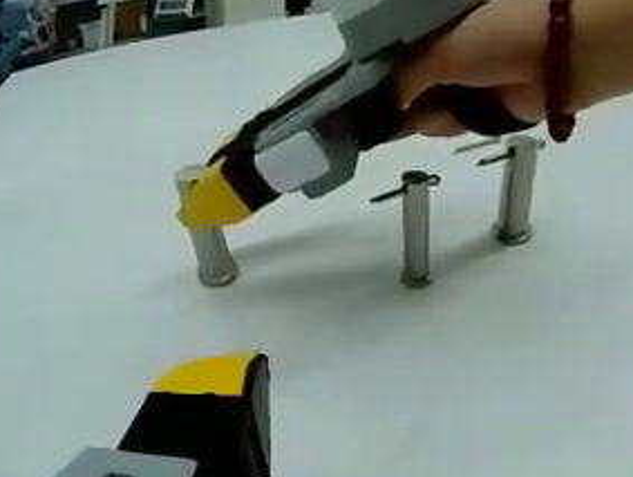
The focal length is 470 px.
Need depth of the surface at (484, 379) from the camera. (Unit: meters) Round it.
Looks like 0.19 m.

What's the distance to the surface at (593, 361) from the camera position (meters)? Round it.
Depth: 0.19 m.

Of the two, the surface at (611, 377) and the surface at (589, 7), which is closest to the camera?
The surface at (589, 7), by the look of it.

